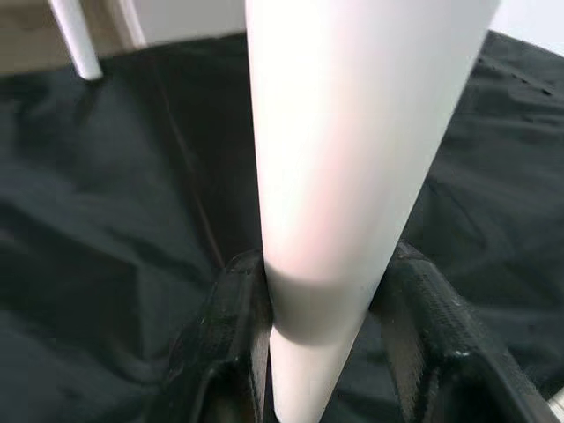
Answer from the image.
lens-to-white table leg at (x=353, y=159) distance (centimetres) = 5.6
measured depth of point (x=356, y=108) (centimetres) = 5.2
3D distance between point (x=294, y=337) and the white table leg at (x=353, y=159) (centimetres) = 5.3
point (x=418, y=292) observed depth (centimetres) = 6.9
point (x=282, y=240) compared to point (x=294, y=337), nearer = point (x=282, y=240)
